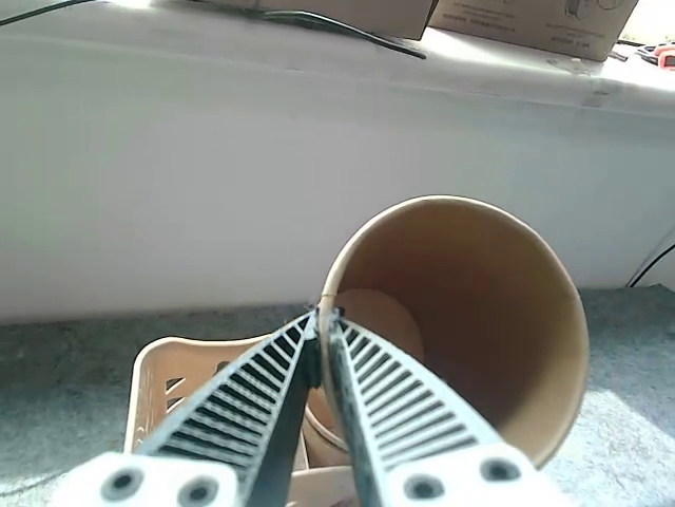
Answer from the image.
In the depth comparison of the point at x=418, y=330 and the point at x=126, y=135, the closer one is the point at x=418, y=330.
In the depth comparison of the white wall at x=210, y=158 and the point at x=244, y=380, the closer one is the point at x=244, y=380.
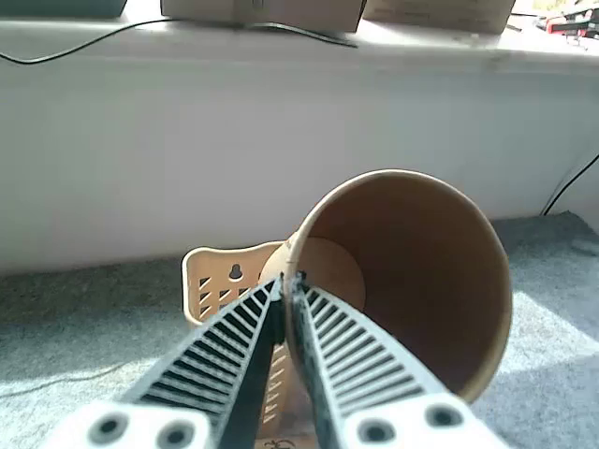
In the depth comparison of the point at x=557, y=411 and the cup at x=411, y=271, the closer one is the cup at x=411, y=271.
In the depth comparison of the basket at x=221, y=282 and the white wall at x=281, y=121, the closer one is the basket.
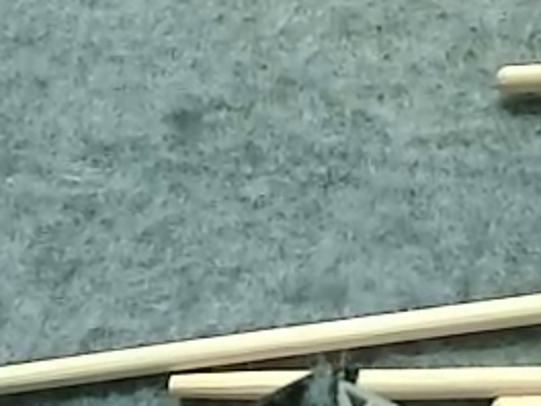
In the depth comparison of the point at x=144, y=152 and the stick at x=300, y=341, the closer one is the stick at x=300, y=341.
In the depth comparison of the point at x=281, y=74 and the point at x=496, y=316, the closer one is the point at x=496, y=316.
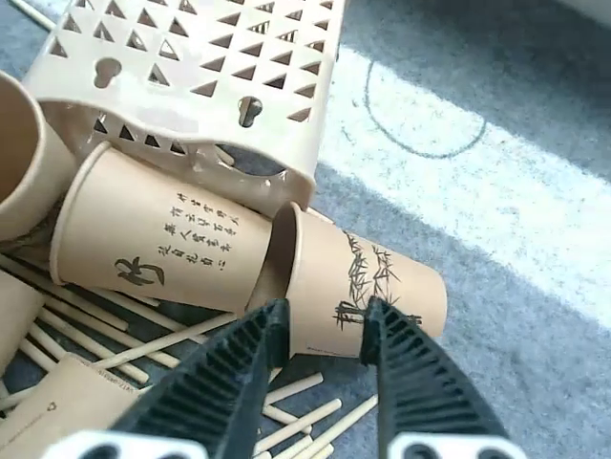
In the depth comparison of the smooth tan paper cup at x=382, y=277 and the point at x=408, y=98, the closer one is the smooth tan paper cup at x=382, y=277.
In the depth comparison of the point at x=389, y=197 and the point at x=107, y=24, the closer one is the point at x=107, y=24.
